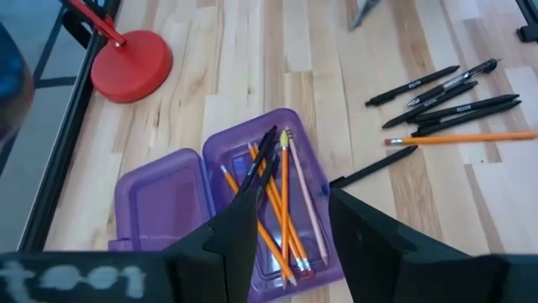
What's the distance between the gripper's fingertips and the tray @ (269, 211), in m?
Right now, the tray @ (269, 211) is 0.250 m from the gripper tips.
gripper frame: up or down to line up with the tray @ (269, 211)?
To aim directly at the tray @ (269, 211), the end effector must shift, in its own frame, down.
